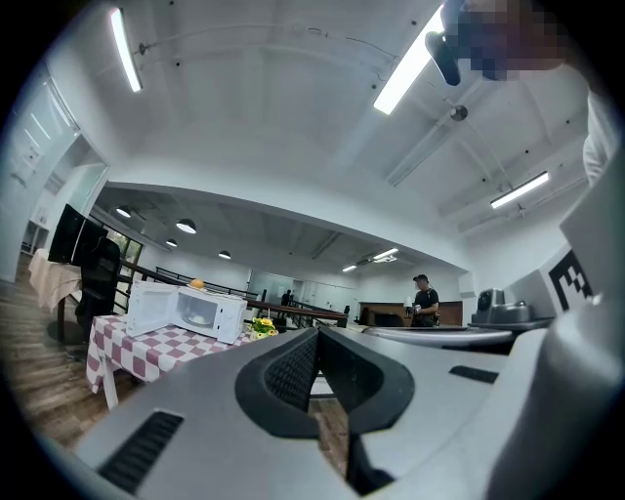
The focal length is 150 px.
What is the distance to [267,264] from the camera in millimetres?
5566

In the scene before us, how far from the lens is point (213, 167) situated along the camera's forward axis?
1.715 meters

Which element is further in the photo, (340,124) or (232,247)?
(232,247)

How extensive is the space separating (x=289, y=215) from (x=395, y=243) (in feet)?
5.392

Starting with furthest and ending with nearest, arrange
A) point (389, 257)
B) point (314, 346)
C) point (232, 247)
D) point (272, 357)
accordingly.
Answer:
point (232, 247) → point (389, 257) → point (314, 346) → point (272, 357)

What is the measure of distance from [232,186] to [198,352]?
1886mm

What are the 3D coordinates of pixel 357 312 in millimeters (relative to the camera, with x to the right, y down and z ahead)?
(1834, 2512, 5796)

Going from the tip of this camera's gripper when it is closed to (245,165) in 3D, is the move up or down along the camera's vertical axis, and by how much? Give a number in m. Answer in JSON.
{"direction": "up", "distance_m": 1.332}

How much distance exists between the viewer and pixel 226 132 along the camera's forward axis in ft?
6.324

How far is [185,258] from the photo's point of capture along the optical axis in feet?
15.379

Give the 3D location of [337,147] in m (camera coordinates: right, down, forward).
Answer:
(0.383, -1.740, 2.112)

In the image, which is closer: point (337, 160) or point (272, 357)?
point (272, 357)

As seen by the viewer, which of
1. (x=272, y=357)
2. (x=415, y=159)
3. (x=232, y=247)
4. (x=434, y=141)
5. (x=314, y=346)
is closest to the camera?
(x=272, y=357)

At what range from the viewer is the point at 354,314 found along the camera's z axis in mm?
5748

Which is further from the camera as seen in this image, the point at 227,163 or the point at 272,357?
the point at 227,163

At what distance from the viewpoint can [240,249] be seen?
5.408m

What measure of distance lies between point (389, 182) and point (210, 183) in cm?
290.8

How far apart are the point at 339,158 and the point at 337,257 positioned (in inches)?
150.90

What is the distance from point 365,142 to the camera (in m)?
1.932

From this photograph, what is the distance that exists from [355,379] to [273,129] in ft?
10.468

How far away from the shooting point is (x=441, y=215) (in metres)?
2.745

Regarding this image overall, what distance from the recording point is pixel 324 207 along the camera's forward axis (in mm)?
1958

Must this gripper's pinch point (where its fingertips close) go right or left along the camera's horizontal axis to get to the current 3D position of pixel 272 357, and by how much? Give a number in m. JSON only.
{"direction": "left", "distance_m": 0.029}

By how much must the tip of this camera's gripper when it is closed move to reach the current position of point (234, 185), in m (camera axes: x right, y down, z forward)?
(-1.059, -0.960, 1.606)

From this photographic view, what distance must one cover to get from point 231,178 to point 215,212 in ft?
9.278

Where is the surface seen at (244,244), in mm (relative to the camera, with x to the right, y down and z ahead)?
(-2727, -338, 5463)

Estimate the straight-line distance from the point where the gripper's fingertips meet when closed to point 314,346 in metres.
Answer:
0.021
